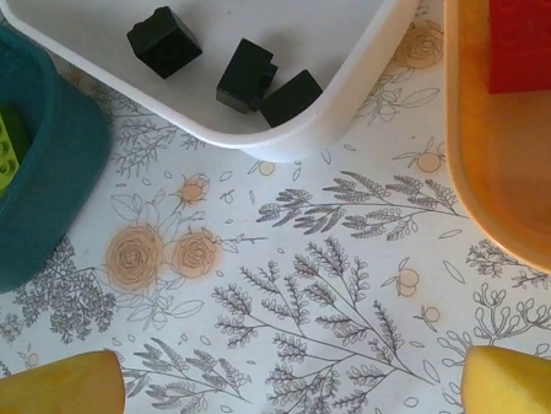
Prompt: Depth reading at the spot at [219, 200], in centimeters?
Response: 28.2

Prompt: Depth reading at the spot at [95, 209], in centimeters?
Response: 31.1

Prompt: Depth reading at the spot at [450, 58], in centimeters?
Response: 18.6

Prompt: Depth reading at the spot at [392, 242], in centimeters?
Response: 24.3

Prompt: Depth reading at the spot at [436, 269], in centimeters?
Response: 23.3

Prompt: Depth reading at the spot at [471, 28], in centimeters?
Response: 24.2

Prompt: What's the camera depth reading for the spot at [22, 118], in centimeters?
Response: 34.5

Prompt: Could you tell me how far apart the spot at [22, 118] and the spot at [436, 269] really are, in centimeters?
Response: 29.9

